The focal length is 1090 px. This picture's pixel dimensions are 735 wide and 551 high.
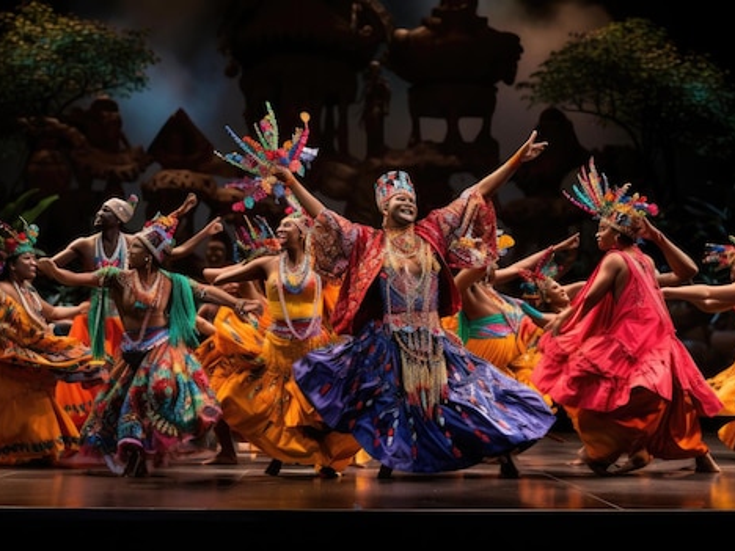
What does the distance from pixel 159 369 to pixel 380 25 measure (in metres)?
8.64

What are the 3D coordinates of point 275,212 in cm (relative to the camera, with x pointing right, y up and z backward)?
(-105, 72, -1250)

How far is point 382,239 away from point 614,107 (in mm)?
8488

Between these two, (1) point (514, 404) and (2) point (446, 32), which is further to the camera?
(2) point (446, 32)

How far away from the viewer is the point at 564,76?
41.9 ft

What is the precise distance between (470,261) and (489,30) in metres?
8.30

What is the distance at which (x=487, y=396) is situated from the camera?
195 inches

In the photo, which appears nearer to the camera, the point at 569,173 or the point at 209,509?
the point at 209,509

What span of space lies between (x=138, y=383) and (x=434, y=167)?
799 cm

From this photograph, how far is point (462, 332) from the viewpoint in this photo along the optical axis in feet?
21.1

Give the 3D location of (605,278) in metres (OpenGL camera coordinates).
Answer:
(1.17, -0.02, -5.33)

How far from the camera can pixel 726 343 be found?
426 inches

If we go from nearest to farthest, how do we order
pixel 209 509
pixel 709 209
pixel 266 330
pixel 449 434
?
pixel 209 509, pixel 449 434, pixel 266 330, pixel 709 209

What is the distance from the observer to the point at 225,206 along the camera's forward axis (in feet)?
41.3

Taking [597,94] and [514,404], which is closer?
[514,404]

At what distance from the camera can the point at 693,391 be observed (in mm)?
5222

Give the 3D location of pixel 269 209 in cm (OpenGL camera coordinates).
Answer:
(-113, 76, -1252)

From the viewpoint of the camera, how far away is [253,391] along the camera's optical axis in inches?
218

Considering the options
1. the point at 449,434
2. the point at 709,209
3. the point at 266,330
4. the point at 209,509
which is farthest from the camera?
the point at 709,209

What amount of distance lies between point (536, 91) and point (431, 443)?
8.58m

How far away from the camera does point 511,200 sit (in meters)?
12.9

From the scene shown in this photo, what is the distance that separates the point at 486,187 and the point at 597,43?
824cm

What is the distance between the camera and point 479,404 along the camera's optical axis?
16.0ft
